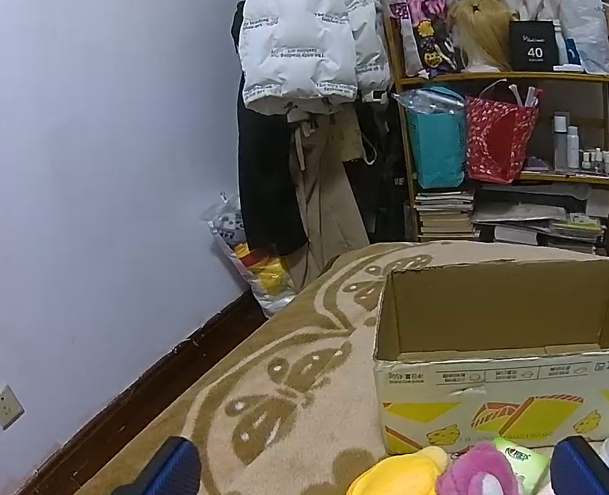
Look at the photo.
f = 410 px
The estimated distance from the surface at (128,255) to the hanging white puffer jacket near (308,42) is 77.2 cm.
Of the surface at (357,196) and the hanging white puffer jacket near (308,42), the one with the larger depth is the surface at (357,196).
The surface at (325,434) has a depth from the camera of 36.8 cm.
The camera sees the surface at (253,108) at a depth of 102.7 cm.
The distance between the lens and the surface at (290,143) is 125.4 cm.
In this image, the depth of the surface at (493,204) is roughly 126.8 cm.
In this image, the depth of the surface at (70,48) is roughly 95.4 cm.
